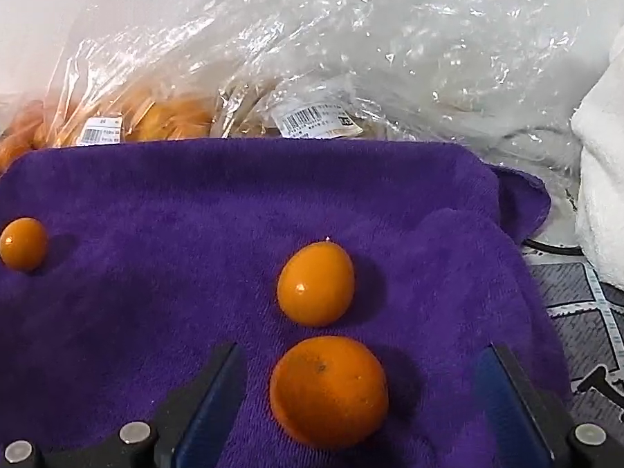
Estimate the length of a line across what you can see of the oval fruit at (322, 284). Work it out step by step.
Physical span ~ 3.3 cm
Endpoints: (277, 284), (355, 284)
Span in pixels = 355 - 277 = 78 px
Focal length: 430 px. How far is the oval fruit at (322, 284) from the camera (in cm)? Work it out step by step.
Depth = focal length * physical span / span in pixels = 430 * 3.3 / 78 = 18.2 cm
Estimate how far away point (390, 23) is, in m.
0.281
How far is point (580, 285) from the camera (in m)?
0.192
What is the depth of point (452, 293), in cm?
17.2
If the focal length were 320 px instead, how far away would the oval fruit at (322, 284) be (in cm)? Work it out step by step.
Depth = focal length * physical span / span in pixels = 320 * 3.3 / 78 = 13.5 cm
